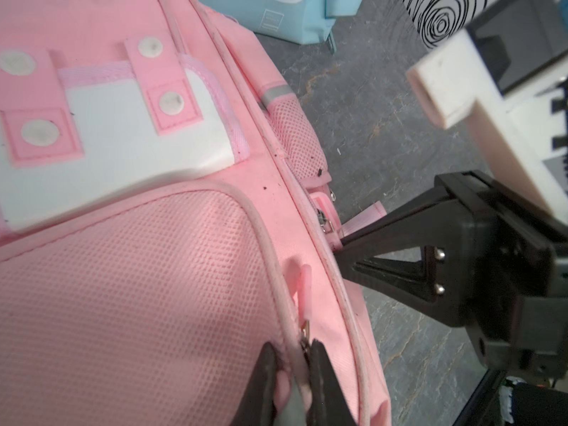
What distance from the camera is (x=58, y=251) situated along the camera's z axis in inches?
4.05

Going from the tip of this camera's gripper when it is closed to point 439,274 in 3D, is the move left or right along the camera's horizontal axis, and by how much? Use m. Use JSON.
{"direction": "right", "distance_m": 0.081}

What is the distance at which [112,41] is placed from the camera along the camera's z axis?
14.8cm

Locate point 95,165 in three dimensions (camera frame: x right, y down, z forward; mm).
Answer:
(-91, -21, 119)

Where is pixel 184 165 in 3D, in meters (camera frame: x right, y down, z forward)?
(-0.053, -0.024, 0.130)

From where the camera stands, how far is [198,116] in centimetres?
13.7

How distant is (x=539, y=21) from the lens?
0.083m

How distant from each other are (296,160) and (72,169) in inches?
5.50

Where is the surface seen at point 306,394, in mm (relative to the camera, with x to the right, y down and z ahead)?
(7, 48, 66)

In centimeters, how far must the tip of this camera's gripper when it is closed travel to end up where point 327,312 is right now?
3.1

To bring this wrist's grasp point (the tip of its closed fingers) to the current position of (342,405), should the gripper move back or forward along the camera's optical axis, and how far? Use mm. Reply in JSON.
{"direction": "back", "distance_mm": 35}

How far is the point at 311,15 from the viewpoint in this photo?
0.986 ft

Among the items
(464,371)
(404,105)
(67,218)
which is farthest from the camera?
(404,105)

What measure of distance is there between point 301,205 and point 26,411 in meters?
0.133

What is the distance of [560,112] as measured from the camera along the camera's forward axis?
95 mm

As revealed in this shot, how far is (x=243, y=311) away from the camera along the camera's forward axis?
0.100 meters

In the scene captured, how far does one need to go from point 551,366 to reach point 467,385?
0.256 meters

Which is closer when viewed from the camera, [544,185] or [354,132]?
[544,185]

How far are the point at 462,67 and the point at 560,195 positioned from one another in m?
0.062

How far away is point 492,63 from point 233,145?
123 mm

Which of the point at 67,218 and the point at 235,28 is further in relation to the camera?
the point at 235,28

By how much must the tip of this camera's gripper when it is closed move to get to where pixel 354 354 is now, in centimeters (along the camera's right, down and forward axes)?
(3.1, 1.2, 2.0)

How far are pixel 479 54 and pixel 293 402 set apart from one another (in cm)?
13.3

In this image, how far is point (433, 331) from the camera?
0.280 m

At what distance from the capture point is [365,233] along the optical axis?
0.149 m

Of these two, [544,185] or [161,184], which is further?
[161,184]

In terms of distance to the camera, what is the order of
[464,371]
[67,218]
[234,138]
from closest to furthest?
[67,218], [234,138], [464,371]
